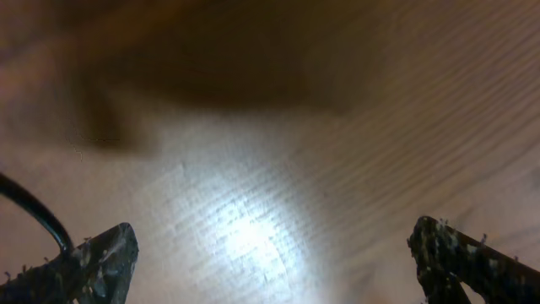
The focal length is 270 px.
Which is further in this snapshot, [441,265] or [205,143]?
[205,143]

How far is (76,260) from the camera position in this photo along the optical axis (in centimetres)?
6.8

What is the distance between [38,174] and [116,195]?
0.034 meters

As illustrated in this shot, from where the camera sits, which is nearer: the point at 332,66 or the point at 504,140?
the point at 332,66

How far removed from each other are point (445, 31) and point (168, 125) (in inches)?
5.91

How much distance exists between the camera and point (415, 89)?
148 millimetres

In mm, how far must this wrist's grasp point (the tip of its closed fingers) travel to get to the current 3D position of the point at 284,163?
59

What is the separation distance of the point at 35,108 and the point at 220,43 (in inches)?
3.33

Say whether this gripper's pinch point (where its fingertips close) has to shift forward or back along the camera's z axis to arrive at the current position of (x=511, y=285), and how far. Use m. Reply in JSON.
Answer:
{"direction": "back", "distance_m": 0.036}

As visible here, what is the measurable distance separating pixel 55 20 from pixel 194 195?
0.312 ft

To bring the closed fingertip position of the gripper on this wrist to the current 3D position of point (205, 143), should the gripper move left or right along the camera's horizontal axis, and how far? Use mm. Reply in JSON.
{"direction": "left", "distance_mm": 30}

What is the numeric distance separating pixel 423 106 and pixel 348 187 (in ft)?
0.201

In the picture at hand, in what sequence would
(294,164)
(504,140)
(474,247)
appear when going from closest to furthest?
(474,247) → (294,164) → (504,140)

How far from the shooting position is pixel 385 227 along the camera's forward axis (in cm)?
17.0

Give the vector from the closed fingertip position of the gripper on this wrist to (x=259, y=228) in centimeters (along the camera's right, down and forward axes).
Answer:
(-0.4, 0.9, 5.9)

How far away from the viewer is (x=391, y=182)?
0.531 feet

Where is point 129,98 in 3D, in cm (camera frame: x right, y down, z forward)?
(-6.2, -2.4, 12.3)

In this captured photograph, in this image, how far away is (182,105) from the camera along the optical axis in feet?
0.420

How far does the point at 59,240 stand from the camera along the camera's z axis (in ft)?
0.439

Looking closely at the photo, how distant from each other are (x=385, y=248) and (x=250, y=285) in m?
0.089

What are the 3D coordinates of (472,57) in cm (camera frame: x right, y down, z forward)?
(11.3, -5.1, 14.9)

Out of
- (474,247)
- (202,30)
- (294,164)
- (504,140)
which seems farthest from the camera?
(504,140)

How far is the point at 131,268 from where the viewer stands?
0.093 metres

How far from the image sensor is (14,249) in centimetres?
13.1

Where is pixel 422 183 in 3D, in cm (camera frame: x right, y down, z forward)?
(9.5, 2.0, 16.6)

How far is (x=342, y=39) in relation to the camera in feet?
0.438

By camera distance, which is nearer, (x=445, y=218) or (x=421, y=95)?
(x=421, y=95)
